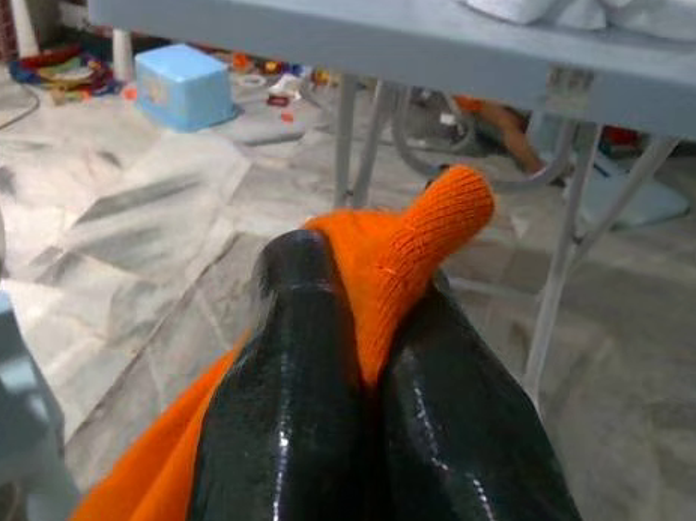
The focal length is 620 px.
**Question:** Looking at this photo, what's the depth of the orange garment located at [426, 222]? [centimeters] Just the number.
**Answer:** 7.2

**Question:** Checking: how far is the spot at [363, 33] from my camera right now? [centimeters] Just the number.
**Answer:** 46.1

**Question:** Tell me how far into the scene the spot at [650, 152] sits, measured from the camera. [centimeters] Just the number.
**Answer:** 76.3

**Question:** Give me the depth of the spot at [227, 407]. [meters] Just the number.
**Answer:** 0.062

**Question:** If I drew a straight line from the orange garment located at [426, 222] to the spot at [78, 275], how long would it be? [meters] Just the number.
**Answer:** 1.318

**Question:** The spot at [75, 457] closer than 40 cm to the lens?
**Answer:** no

